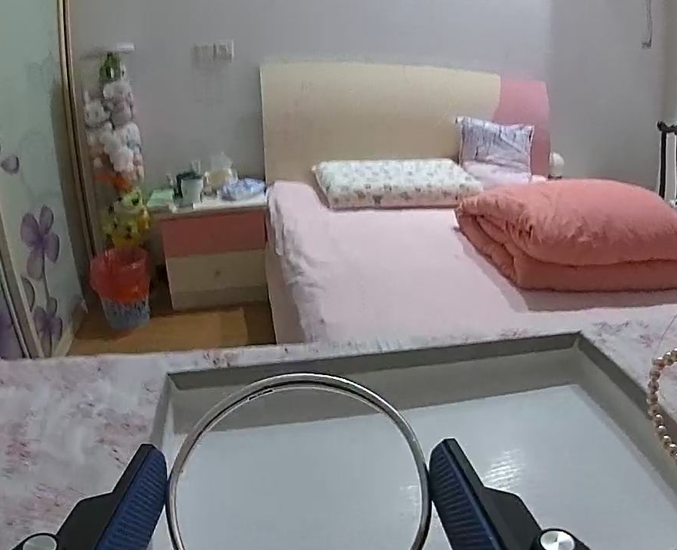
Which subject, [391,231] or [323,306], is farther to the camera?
[391,231]

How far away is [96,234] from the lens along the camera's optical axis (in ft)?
6.686

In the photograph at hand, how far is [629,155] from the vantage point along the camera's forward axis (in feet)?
8.314

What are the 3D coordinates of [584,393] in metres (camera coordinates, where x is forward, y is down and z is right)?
(0.332, 0.088, 0.196)

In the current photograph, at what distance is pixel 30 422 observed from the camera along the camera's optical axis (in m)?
0.285

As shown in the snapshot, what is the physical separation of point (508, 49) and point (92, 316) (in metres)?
2.440

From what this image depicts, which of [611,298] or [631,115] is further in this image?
[631,115]

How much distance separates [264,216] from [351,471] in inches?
67.58

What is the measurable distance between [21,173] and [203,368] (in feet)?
5.060

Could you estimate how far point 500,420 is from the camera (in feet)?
1.005

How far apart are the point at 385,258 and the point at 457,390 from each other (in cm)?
106.7

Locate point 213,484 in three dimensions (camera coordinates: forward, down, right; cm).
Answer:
(24.9, 12.1, -7.1)

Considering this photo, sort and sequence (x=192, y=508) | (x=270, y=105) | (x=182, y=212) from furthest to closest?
(x=270, y=105), (x=182, y=212), (x=192, y=508)

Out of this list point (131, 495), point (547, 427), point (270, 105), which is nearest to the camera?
point (131, 495)

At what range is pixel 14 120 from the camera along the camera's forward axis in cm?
131.3

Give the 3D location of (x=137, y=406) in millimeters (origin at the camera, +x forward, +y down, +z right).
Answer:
(313, 93, -145)

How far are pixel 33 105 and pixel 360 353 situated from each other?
178.6 cm

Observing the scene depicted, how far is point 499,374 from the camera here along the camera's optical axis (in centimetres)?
34.2

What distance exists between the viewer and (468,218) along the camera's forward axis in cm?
157.9

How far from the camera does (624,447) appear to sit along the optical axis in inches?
10.78

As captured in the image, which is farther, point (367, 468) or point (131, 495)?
point (367, 468)

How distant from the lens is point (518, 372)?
34.5 centimetres

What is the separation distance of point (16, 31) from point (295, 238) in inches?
51.50
